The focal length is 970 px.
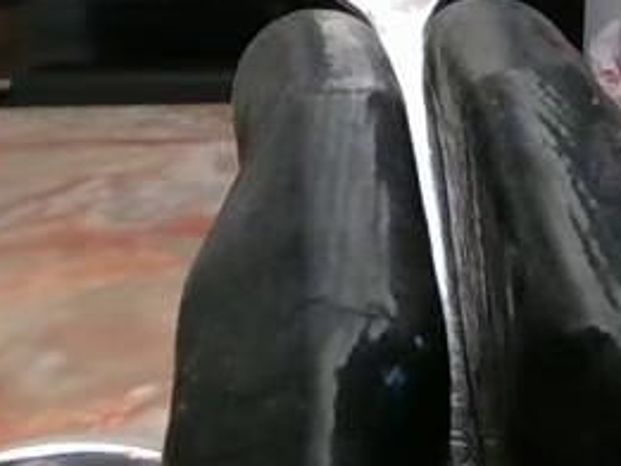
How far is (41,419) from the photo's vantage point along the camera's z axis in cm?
44.5

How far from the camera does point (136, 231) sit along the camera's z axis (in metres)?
0.66

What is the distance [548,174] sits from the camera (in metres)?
0.07

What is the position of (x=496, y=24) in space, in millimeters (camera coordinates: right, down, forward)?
(18, -20, 89)

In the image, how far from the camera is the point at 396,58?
10.5 centimetres

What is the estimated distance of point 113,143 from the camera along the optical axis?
2.885ft

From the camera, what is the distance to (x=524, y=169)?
7.0cm

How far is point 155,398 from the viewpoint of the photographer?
45.7cm

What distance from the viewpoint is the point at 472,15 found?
9.3 cm

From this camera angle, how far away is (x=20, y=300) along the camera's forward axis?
56.3 cm
